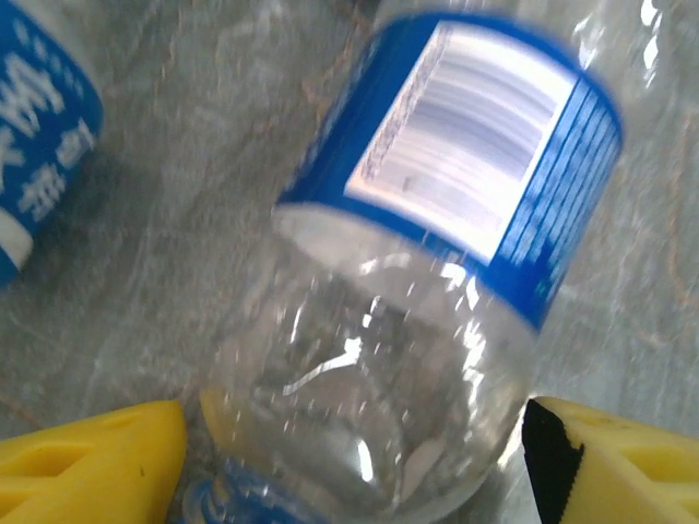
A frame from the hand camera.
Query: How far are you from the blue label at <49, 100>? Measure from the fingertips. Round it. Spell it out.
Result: eight centimetres
